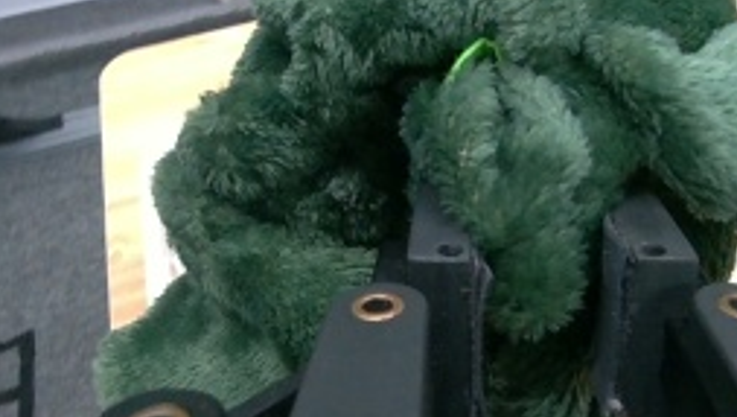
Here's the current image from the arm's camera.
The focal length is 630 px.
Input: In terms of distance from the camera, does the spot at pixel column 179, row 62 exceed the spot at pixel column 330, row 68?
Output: yes
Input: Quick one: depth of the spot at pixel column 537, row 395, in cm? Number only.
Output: 8.4
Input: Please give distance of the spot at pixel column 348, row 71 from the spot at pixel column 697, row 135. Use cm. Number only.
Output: 4.8
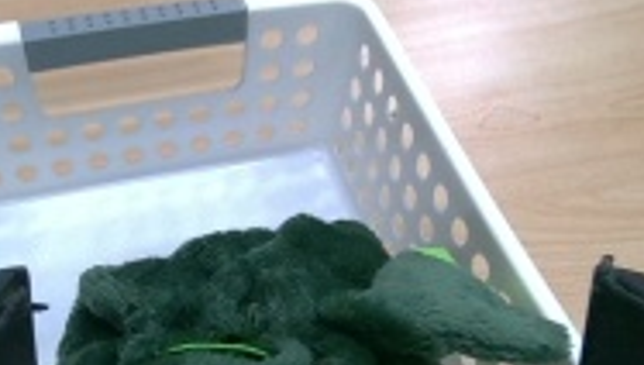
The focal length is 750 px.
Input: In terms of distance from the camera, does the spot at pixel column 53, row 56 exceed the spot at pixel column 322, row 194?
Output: no
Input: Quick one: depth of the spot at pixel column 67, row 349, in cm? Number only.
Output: 20.1
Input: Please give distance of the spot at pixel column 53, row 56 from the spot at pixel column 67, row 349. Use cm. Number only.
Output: 10.9
